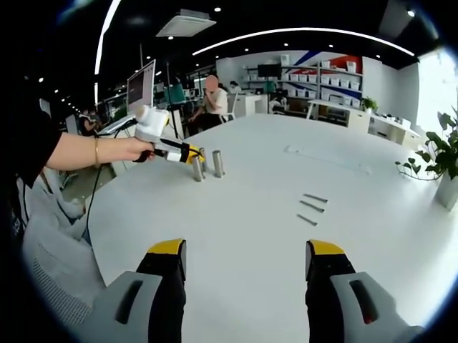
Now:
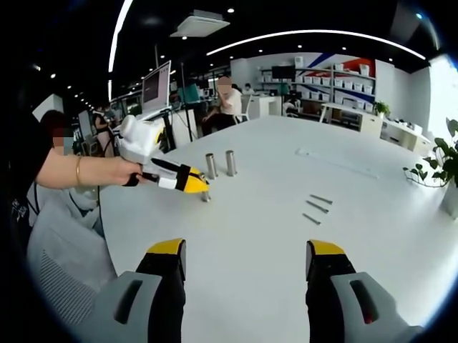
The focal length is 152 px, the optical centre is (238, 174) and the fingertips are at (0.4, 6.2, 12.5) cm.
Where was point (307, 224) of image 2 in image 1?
[302, 224]
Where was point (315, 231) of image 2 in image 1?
[311, 231]
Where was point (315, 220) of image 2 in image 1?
[311, 221]
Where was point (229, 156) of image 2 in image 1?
[216, 156]
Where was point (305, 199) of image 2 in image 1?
[299, 198]
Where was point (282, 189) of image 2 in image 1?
[273, 188]
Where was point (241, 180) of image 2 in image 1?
[231, 180]
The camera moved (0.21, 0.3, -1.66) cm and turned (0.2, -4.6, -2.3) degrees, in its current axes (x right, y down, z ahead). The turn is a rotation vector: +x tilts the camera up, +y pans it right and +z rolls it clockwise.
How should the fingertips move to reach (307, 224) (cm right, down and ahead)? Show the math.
Match in image 1: (302, 224)
Lens distortion: too large to triangulate
Depth ≈ 23.7 cm
Right of the camera ≈ 12.0 cm
Down from the camera ≈ 8.7 cm
From the fingertips = (right, down, depth) - fingertips = (12.0, 8.7, 23.7) - (0.4, 6.2, 12.5) = (11.6, 2.5, 11.2) cm
Would closing now pinch that exact spot? no
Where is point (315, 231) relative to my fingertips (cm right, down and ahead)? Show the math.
Match in image 1: (311, 231)
Lens distortion: too large to triangulate
Depth ≈ 22.0 cm
Right of the camera ≈ 13.1 cm
Down from the camera ≈ 9.7 cm
From the fingertips = (right, down, depth) - fingertips = (13.1, 9.7, 22.0) - (0.4, 6.2, 12.5) = (12.7, 3.5, 9.5) cm
Would closing now pinch that exact spot? no
